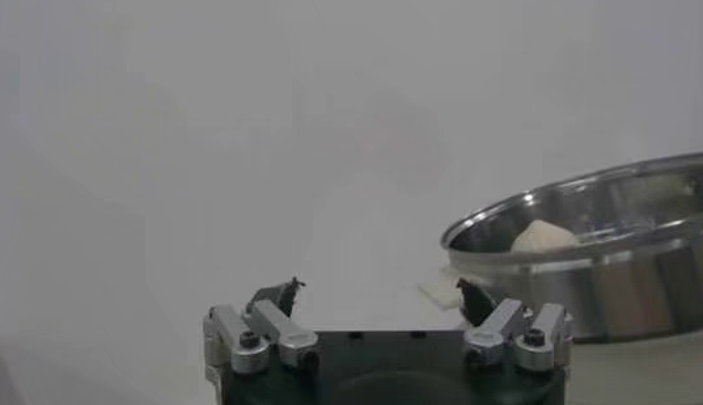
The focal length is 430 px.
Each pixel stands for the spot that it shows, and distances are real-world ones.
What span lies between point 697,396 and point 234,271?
575 mm

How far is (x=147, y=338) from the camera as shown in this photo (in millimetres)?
676

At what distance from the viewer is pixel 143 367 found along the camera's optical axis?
679 mm

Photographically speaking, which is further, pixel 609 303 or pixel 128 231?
pixel 128 231

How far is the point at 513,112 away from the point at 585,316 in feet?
1.59

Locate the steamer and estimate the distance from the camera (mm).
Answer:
[617,261], 295 mm

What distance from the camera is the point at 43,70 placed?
0.63 meters

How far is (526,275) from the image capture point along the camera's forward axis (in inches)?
12.98

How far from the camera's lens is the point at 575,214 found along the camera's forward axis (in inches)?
20.30

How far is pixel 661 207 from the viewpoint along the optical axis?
47.3 cm

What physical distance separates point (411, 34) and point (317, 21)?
0.15 m

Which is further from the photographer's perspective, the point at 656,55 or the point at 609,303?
the point at 656,55

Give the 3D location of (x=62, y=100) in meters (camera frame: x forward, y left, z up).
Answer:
(0.636, 0.430, 0.152)

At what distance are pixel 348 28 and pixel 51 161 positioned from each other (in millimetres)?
495

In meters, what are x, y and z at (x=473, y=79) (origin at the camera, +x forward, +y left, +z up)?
(0.709, -0.203, 0.205)

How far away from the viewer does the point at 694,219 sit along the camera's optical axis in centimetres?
28.0

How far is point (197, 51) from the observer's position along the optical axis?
654mm

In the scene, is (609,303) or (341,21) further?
(341,21)
